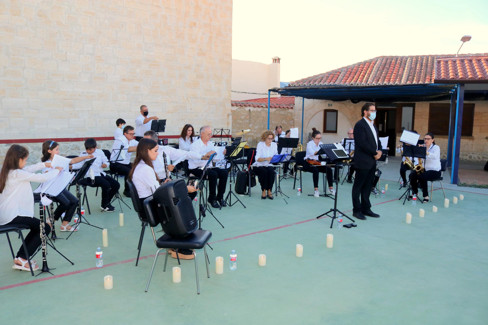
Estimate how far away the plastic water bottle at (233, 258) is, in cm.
414.1
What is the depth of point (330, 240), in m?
4.92
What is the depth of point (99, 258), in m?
4.16
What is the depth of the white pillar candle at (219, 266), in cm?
400.8
